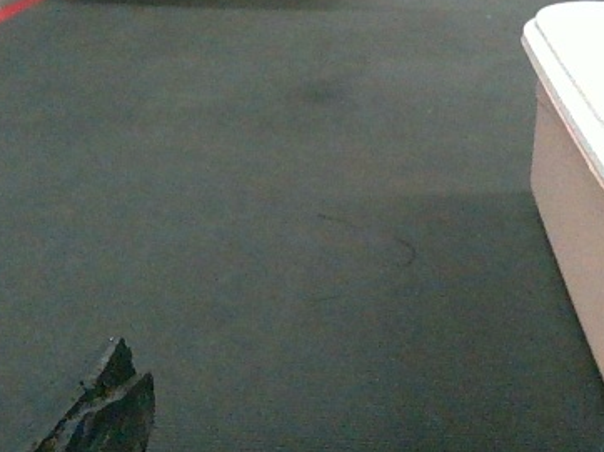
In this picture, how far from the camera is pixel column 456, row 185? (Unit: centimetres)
58.6

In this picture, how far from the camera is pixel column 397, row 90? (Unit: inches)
31.0

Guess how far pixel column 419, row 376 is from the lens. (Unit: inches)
15.5

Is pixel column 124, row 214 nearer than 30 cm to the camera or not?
No.

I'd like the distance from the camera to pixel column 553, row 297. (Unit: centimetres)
44.6

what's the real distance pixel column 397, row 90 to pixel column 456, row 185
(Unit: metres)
0.239

